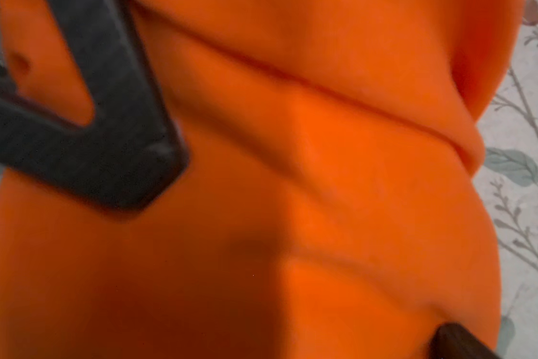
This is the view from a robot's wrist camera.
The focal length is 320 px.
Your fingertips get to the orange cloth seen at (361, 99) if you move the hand 1.6 cm right, 7.0 cm up and 0.4 cm back.
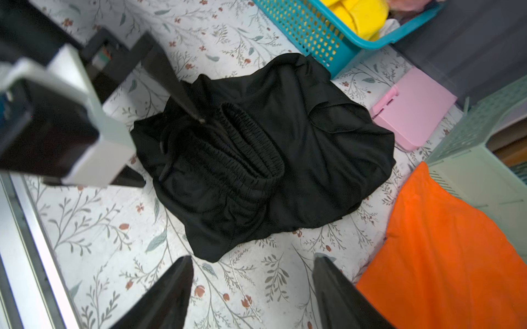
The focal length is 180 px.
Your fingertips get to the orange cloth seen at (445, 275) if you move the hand 26.3 cm right, 16.0 cm down and 10.3 cm forward.
